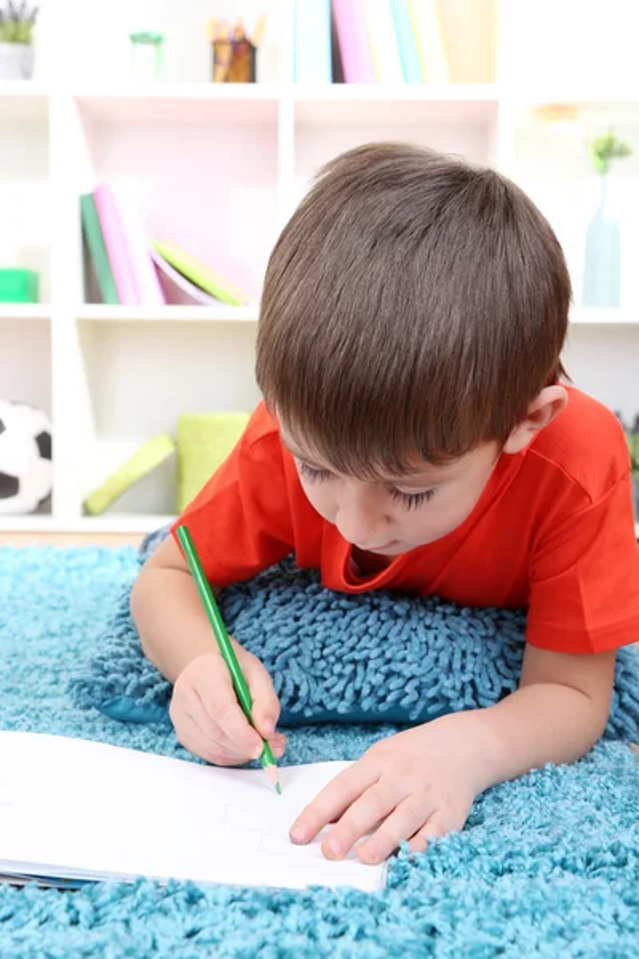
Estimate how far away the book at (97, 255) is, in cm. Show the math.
Edge pixels: (82, 194), (110, 304)
Physical size ≈ 21.5 cm
Size in the image = √((110 − 82)² + (304 − 194)²) = 114 px
Focal length ≈ 1110 px
Distance from the camera = focal length × physical size / size in the image = 1110 × 21.5 / 114 = 209.3 cm
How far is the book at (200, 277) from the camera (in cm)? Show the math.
Edge pixels: (151, 250), (248, 305)
Physical size ≈ 21.3 cm
Size in the image = √((248 − 151)² + (305 − 250)²) = 112 px
Distance from the camera = focal length × physical size / size in the image = 1110 × 21.3 / 112 = 211.1 cm
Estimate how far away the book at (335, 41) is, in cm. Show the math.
Edge pixels: (330, 4), (341, 83)
Physical size ≈ 15.6 cm
Size in the image = √((341 − 330)² + (83 − 4)²) = 80 px
Distance from the camera = focal length × physical size / size in the image = 1110 × 15.6 / 80 = 216.4 cm
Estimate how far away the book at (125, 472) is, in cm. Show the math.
Edge pixels: (84, 511), (171, 438)
Physical size ≈ 22.1 cm
Size in the image = √((171 − 84)² + (511 − 438)²) = 114 px
Distance from the camera = focal length × physical size / size in the image = 1110 × 22.1 / 114 = 215.2 cm
